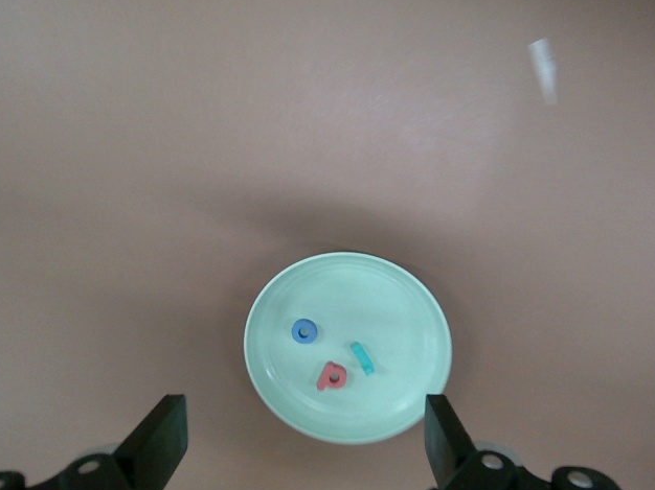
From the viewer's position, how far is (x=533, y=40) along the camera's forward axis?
343mm

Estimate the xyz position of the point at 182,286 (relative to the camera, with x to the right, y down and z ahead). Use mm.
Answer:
(-150, 43, 420)

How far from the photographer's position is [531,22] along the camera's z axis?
0.340m

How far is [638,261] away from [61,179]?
1.856ft

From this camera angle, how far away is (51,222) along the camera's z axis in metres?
0.420

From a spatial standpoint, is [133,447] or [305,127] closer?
[133,447]

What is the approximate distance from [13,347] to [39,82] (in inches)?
11.41

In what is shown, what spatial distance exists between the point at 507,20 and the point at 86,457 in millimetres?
404

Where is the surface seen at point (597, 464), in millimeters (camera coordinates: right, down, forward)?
(283, 230, 414)

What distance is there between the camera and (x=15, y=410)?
18.60 inches

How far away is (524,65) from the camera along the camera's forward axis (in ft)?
1.138

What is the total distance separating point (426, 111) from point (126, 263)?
13.15 inches

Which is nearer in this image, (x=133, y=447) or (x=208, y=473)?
(x=133, y=447)

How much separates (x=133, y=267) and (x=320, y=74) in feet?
0.885

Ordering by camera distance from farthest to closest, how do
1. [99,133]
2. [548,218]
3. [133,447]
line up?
[99,133] → [548,218] → [133,447]

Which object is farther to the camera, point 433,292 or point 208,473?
point 208,473

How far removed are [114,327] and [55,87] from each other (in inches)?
9.75

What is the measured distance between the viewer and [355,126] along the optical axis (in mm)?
371

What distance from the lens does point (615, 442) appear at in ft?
1.335

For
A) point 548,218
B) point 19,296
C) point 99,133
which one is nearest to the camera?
point 548,218

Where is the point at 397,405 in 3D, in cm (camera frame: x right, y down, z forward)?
(7.1, 16.4, 40.7)

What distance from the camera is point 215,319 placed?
1.391 ft

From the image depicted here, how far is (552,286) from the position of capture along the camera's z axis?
0.382m
